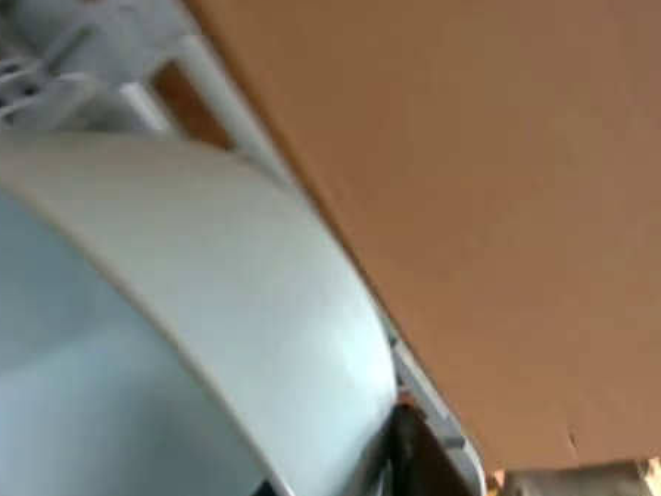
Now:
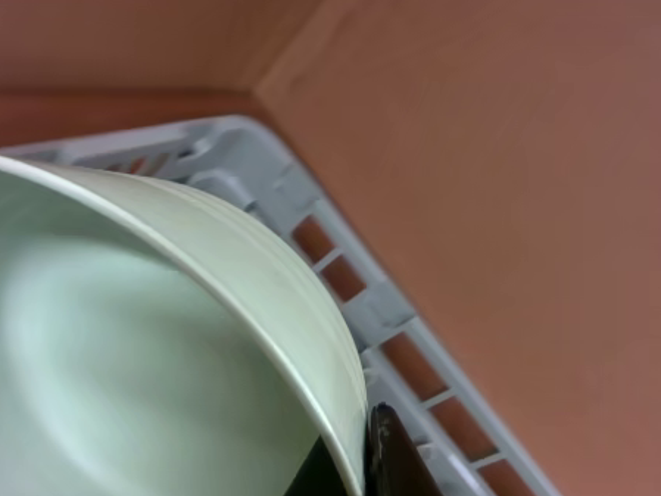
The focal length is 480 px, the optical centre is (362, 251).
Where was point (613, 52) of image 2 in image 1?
out of view
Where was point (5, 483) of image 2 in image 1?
out of view
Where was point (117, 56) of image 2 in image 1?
out of view
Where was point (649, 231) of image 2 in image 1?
out of view
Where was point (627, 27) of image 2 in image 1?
out of view
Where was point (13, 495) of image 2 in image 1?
out of view
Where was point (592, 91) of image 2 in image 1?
out of view
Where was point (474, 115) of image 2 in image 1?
out of view
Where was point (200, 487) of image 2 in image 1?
out of view
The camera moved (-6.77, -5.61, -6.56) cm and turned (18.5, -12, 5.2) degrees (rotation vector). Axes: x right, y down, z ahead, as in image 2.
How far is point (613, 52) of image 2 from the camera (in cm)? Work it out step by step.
In image 1: out of view, so can't triangulate
Estimated depth ≈ 31.4 cm
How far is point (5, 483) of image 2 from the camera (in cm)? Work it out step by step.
In image 1: out of view, so can't triangulate
Estimated depth ≈ 13.1 cm
